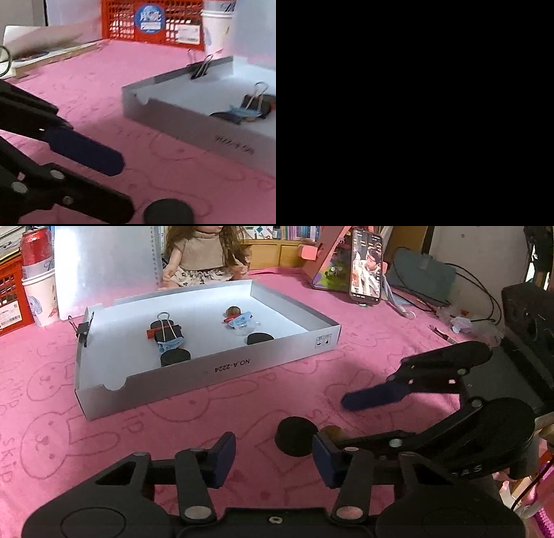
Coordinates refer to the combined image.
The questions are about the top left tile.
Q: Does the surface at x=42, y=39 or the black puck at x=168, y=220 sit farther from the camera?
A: surface at x=42, y=39
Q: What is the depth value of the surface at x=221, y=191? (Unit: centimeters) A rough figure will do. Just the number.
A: 22
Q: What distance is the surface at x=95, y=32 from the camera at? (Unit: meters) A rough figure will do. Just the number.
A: 0.89
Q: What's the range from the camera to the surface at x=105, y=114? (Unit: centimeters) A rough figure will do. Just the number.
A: 37
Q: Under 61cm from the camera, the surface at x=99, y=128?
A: yes
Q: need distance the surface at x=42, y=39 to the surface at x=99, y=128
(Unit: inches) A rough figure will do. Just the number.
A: 17
